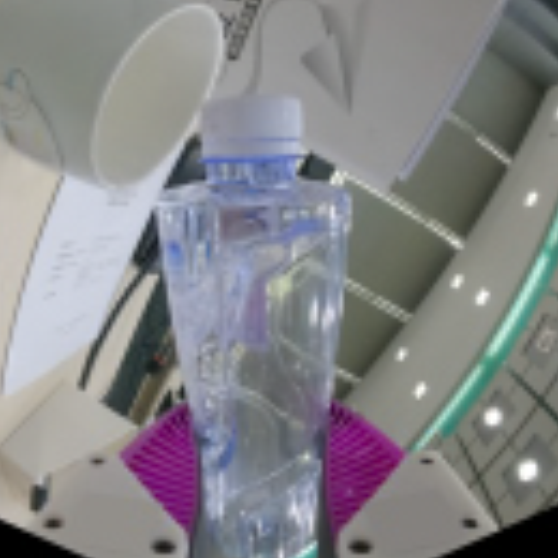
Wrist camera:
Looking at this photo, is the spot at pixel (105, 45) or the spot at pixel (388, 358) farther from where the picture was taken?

The spot at pixel (388, 358) is deeper.

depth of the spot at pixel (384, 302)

Roughly 540 cm.

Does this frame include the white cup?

yes

